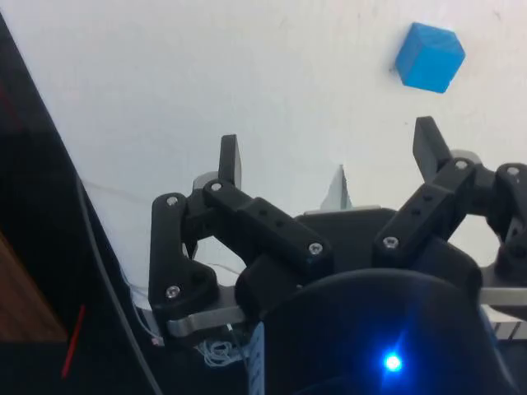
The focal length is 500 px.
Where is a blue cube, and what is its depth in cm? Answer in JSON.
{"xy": [430, 56], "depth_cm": 51.5}
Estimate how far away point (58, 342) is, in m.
1.160
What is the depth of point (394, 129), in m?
0.647
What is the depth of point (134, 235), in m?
0.811
